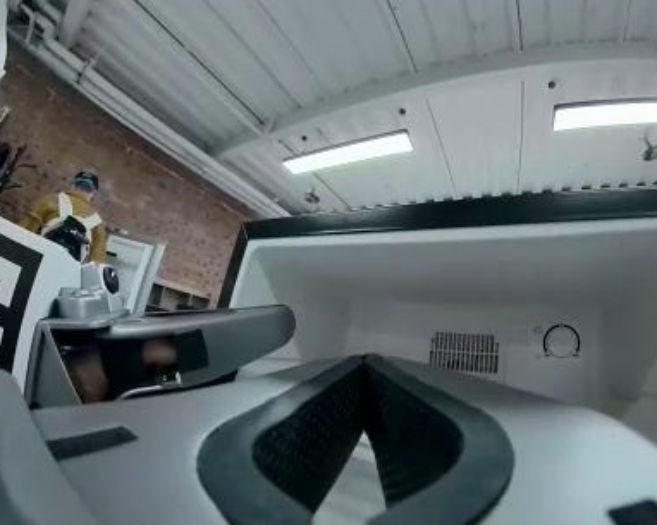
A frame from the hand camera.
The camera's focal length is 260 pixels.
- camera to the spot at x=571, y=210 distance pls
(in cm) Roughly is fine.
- It's roughly 11 cm from the lens.
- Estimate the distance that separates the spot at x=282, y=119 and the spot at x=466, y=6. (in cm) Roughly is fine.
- Around 170 cm, point to point.
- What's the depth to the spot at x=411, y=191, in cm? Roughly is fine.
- Roughly 295 cm from the viewpoint.
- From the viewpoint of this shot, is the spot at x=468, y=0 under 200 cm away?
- yes
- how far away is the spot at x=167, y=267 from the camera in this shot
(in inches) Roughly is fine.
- Somewhere near 102 in.
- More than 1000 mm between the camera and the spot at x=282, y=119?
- yes
